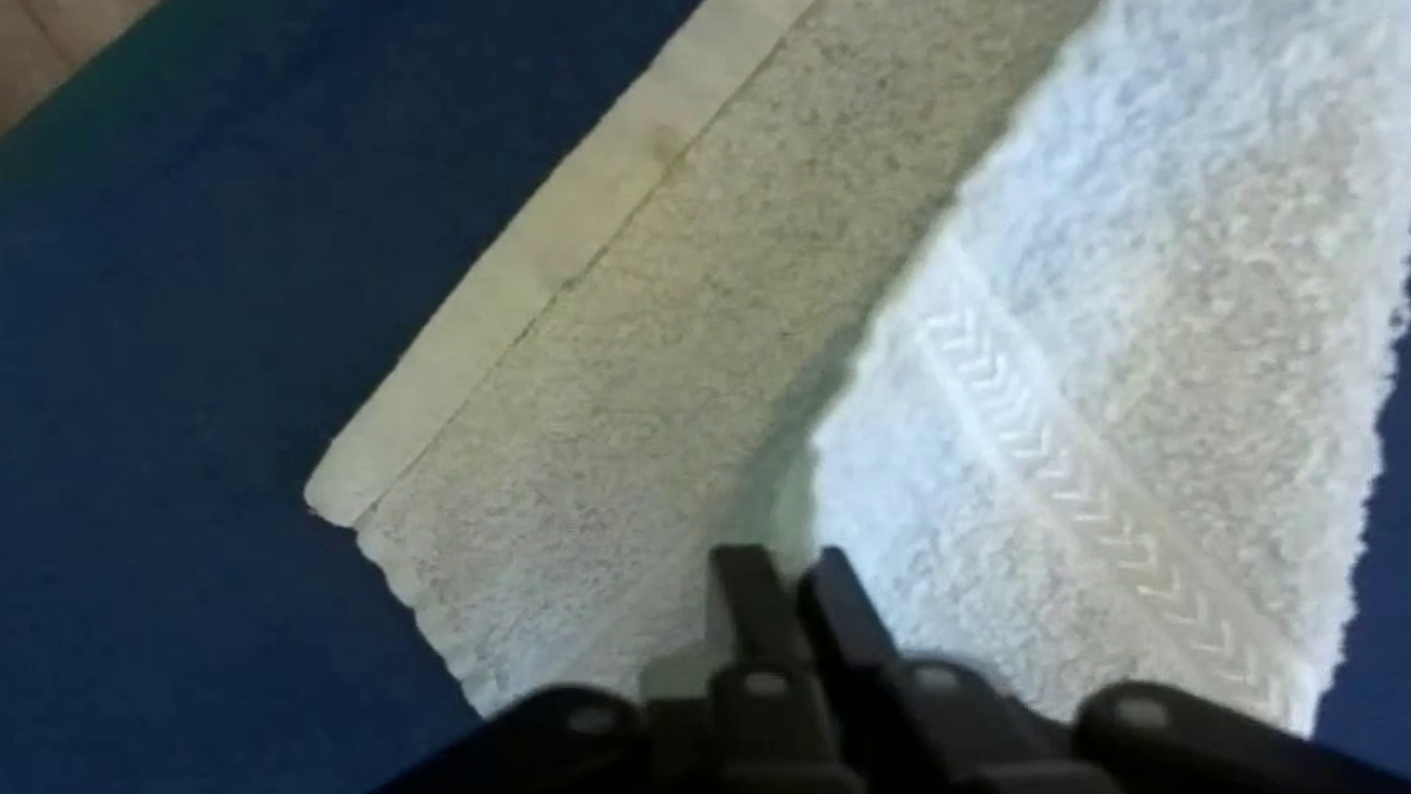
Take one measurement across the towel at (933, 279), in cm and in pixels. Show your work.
Physical size ≈ 15.2 cm
Endpoints: (474, 269), (1403, 290)
Apparent size = √((1403 - 474)² + (290 - 269)²) = 929 px
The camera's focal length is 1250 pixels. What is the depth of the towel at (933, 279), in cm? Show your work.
Distance from the camera = focal length · physical size / apparent size = 1250 · 15.2 / 929 = 20.5 cm
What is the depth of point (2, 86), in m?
1.24
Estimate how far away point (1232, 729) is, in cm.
11.8
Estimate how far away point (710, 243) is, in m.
0.22
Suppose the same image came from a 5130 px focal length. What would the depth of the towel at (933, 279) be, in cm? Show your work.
Distance from the camera = focal length · physical size / apparent size = 5130 · 15.2 / 929 = 83.9 cm
